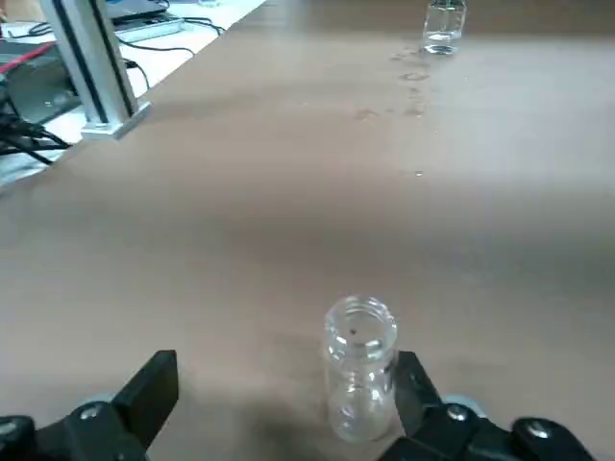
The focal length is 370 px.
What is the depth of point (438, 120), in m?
0.405
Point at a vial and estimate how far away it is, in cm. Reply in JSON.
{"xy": [361, 370], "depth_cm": 14.8}
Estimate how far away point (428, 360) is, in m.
0.192
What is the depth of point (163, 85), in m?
0.501
